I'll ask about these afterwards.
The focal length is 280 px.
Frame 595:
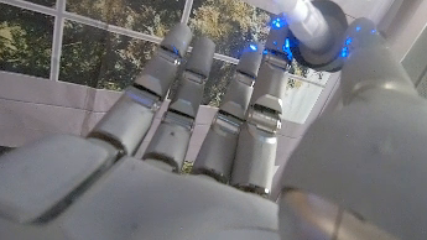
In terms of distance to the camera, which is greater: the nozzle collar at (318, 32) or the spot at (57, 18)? It would be the spot at (57, 18).
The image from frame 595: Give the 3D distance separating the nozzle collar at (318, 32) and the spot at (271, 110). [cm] Somewhere around 3.9 cm.
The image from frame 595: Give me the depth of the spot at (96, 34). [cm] I'd say 51.5 cm.
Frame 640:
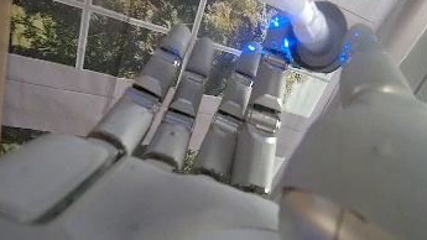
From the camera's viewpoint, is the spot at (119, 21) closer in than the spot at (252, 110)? No
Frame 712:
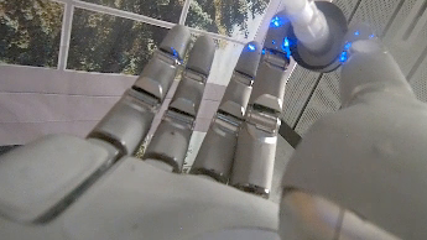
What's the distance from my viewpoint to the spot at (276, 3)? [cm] Looks like 64.8 cm.
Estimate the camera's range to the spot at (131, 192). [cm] 7.2 cm or so.
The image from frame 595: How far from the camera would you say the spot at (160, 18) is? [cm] About 52.2 cm from the camera.
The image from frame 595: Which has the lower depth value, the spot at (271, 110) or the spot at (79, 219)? I'd say the spot at (79, 219).
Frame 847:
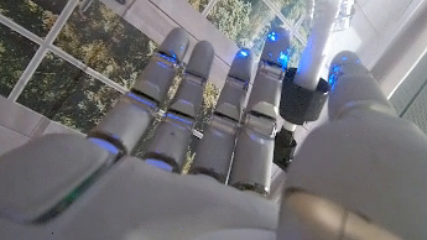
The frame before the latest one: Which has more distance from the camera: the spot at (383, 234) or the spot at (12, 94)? The spot at (12, 94) is further away.
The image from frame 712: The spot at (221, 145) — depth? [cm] Somewhere near 12.2 cm.
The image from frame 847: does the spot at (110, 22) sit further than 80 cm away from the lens No
